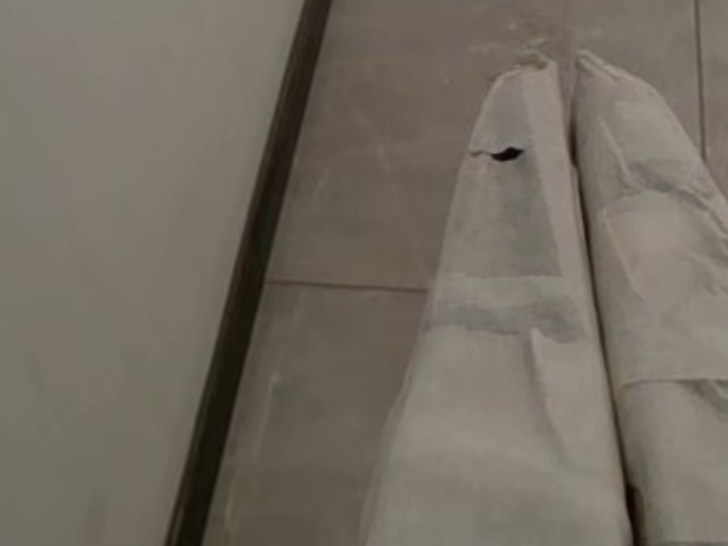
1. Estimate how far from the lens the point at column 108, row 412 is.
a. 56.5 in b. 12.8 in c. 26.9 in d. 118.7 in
c.
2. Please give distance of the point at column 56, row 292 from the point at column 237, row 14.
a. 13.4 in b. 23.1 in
a.
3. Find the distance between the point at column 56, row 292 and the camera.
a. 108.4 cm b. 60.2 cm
b.
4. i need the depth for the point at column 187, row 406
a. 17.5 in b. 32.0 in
b.
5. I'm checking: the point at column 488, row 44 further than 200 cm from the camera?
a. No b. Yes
a.
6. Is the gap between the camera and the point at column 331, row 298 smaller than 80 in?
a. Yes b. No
a.
